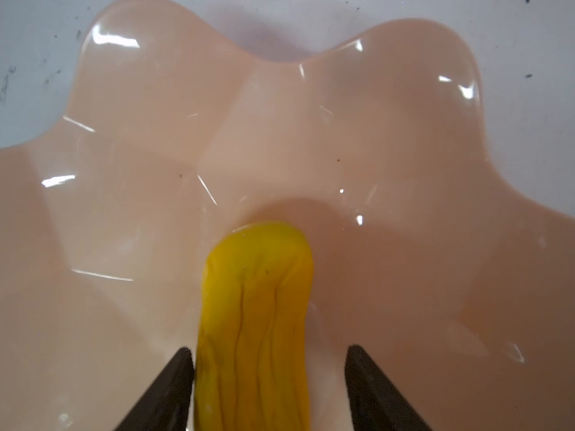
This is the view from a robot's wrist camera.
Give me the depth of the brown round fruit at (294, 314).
The camera can't see the brown round fruit from here.
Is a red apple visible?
no
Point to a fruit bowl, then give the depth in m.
(148, 118), 0.096 meters
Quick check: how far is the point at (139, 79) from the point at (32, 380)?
approx 0.117 meters
